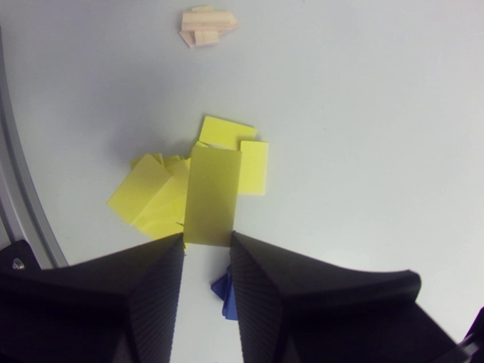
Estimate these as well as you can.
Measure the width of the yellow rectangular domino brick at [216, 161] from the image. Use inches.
0.9 in.
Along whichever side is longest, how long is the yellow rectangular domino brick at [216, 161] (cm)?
4.7 cm.
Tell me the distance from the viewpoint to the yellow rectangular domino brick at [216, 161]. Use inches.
5.0 in.
